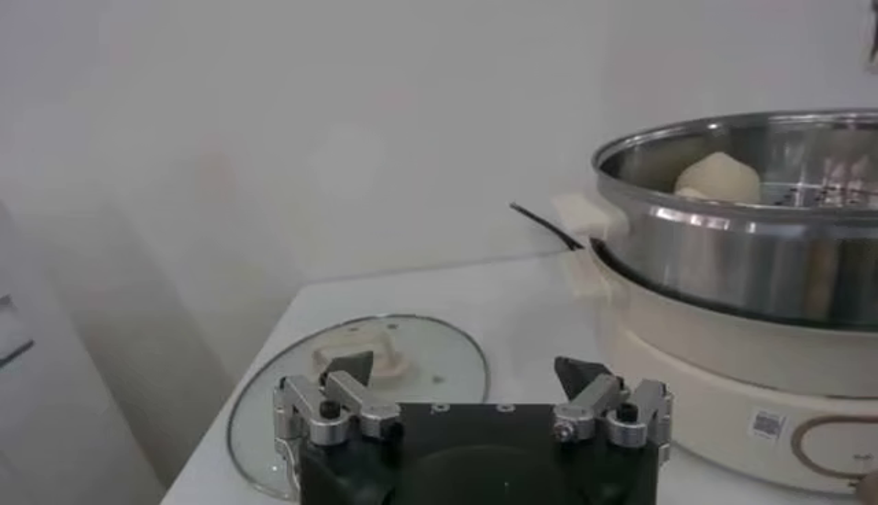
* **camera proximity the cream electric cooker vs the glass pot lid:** the cream electric cooker
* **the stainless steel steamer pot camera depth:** 25.2 cm
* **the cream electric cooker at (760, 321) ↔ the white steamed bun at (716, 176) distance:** 18.9 cm
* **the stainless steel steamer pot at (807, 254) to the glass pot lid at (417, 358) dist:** 37.4 cm
